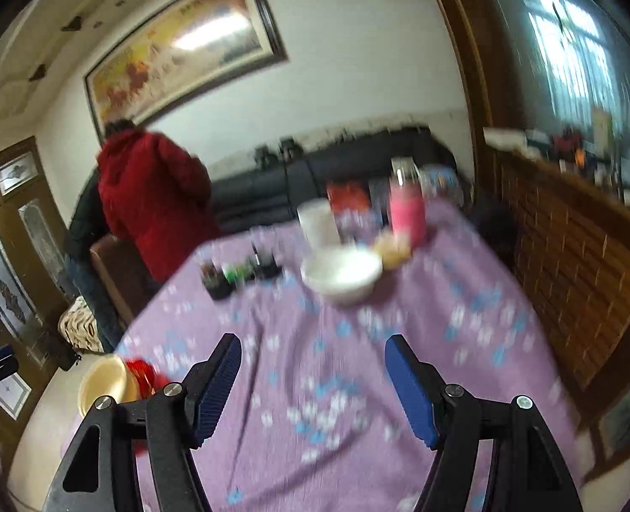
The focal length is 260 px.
Question: What's the camera depth reading for the white bowl at (341,275), in cm? Digits only.
Answer: 52.4

Question: What's the camera depth reading for the cream bowl at (103,385), in cm? Digits only.
Answer: 33.2

Question: What's the camera depth reading for the spot at (350,432), in cm? Digits only.
Answer: 26.5

Question: What's the camera depth reading for the spot at (415,61), in cm? Digits only.
Answer: 128.1

